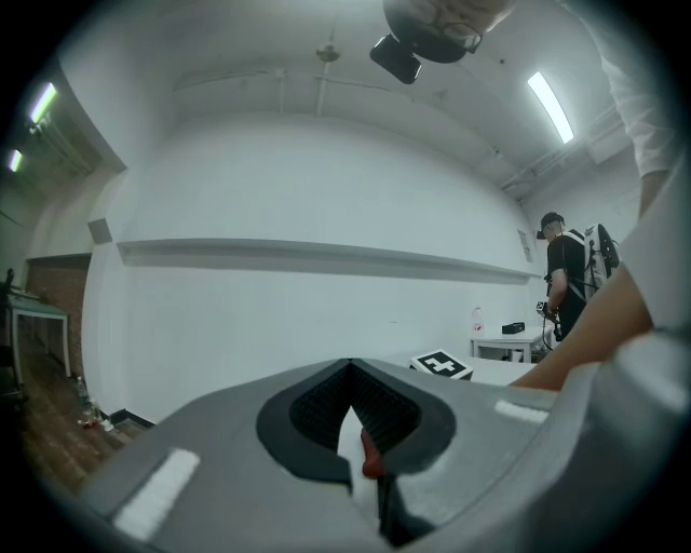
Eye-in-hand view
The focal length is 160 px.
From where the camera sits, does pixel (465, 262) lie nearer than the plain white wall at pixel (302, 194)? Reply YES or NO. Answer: NO
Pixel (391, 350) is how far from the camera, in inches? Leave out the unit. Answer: 40.8
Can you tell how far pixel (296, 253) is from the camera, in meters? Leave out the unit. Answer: 1.038
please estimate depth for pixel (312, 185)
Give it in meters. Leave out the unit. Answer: 1.033
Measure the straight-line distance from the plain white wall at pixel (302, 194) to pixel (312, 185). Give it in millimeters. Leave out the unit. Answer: 114
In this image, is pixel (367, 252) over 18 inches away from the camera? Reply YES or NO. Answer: YES
